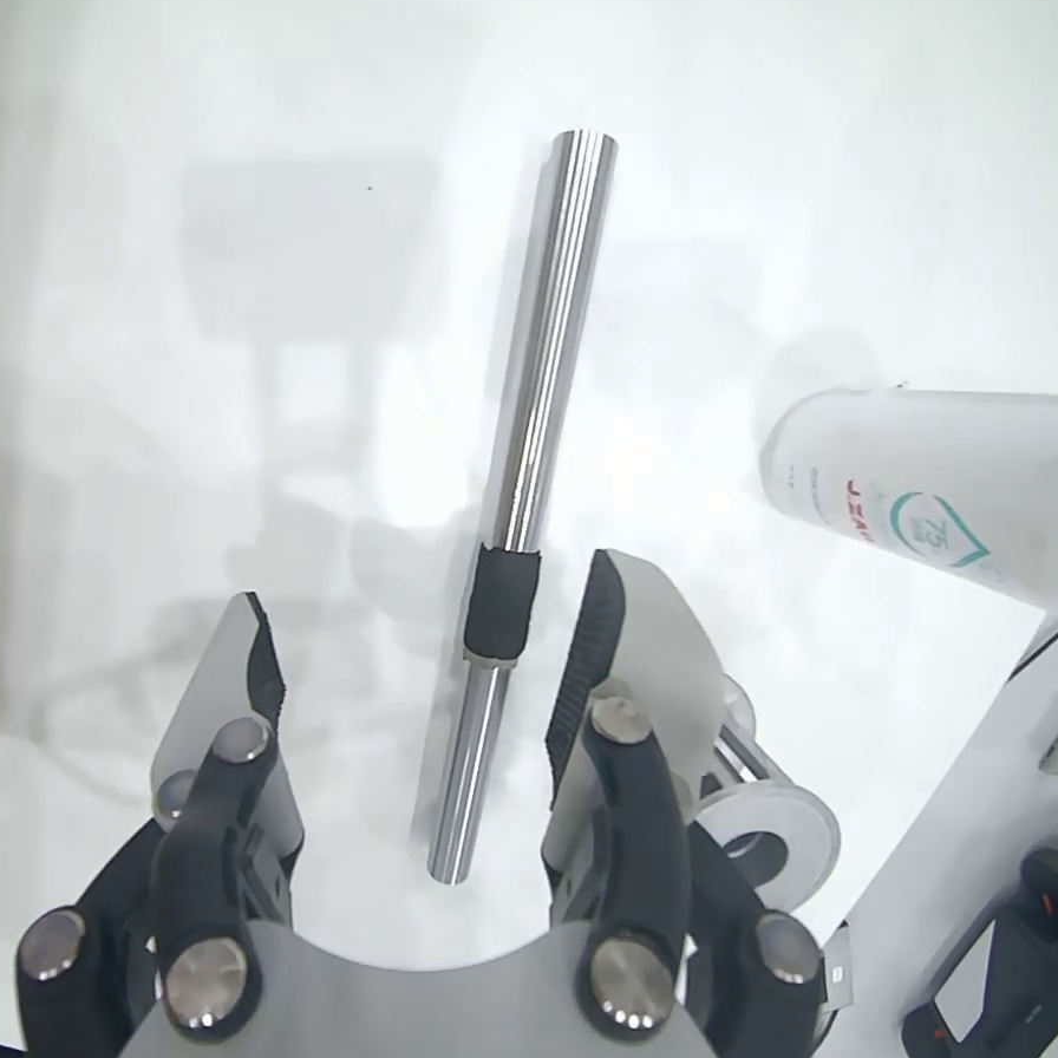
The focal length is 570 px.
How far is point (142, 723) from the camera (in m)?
0.196
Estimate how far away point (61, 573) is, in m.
0.178
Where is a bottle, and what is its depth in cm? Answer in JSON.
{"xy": [960, 501], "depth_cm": 11.0}
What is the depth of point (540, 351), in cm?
15.6
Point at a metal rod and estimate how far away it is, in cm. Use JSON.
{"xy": [548, 334], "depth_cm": 15.5}
